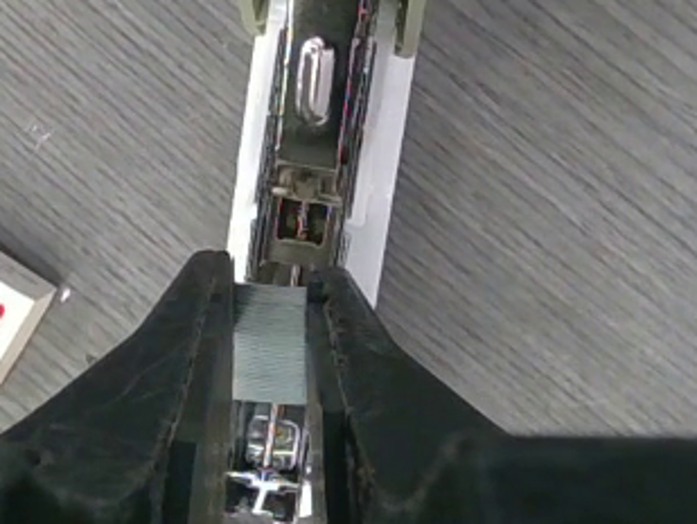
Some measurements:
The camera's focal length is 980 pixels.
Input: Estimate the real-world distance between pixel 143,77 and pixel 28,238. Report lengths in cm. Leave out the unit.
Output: 4.1
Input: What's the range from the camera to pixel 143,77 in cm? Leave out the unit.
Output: 19.0
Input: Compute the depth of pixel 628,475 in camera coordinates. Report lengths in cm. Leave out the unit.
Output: 3.5
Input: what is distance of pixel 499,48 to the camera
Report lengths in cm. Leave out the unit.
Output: 18.5
